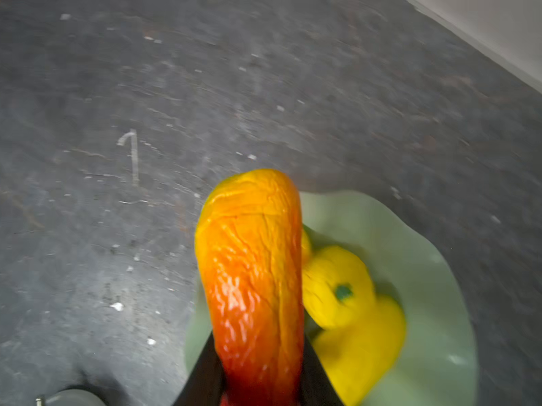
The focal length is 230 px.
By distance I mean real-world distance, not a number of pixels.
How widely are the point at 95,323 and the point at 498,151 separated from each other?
0.490 meters

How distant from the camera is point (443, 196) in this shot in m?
0.268

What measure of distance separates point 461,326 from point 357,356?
0.281ft

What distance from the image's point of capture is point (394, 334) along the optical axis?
0.195 m

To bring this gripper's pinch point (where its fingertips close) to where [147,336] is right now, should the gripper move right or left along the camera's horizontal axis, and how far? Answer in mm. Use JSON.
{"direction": "left", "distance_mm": 126}

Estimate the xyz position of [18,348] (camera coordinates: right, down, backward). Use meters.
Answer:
(-0.271, 0.146, -0.233)

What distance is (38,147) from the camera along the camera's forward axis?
272 mm

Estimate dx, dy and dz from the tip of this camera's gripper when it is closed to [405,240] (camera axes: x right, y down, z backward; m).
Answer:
(0.120, -0.020, -0.106)

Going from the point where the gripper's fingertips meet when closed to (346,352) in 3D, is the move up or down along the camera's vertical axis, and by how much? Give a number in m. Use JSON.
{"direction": "down", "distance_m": 0.063}

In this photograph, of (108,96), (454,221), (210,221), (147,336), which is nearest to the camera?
(210,221)

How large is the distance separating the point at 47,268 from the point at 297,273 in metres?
0.321

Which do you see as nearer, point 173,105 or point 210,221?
point 210,221

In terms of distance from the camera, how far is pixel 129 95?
0.284 meters

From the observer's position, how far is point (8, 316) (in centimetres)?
23.8

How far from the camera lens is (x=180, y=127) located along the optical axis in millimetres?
277

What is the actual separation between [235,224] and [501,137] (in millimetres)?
364

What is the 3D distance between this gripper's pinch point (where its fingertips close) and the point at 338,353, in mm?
128

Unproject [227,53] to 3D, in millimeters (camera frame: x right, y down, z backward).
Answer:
(-58, -183, -295)

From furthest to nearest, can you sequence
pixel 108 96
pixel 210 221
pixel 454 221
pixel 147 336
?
pixel 108 96
pixel 454 221
pixel 147 336
pixel 210 221

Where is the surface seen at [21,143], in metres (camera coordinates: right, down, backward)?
(-0.313, -0.070, -0.273)

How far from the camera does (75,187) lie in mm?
263

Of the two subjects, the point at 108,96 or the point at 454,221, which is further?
the point at 108,96

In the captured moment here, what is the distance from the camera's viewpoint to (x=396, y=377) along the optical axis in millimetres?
207

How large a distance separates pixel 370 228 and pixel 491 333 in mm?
174

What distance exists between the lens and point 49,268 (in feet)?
0.811

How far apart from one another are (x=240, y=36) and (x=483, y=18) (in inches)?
11.29

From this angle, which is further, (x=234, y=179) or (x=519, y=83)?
(x=519, y=83)
